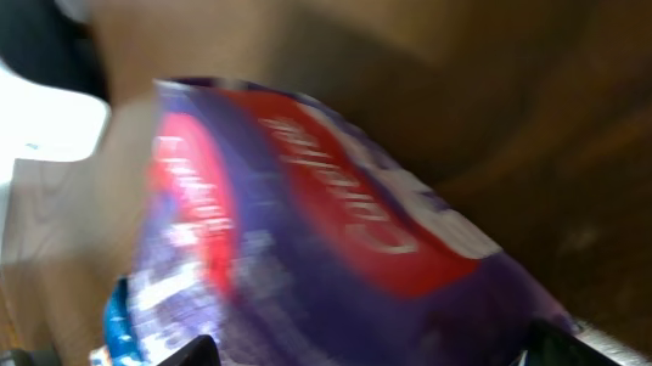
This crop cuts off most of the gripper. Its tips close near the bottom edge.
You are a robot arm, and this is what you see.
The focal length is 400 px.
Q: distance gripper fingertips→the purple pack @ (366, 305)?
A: 0.020 m
